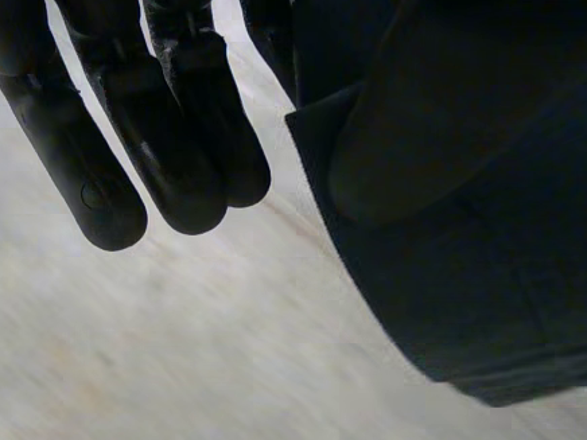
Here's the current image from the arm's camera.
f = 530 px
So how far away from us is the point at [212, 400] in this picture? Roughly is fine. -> I'd estimate 54 centimetres.
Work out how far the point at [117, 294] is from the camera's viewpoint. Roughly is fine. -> It's about 63 centimetres away.
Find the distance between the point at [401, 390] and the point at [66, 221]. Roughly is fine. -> It's about 48 centimetres.
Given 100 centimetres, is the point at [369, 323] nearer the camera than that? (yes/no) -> Yes.
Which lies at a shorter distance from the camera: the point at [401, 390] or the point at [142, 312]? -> The point at [401, 390], it seems.
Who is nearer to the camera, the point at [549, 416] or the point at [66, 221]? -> That would be the point at [549, 416].
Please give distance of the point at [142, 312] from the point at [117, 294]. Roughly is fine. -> Roughly 4 centimetres.
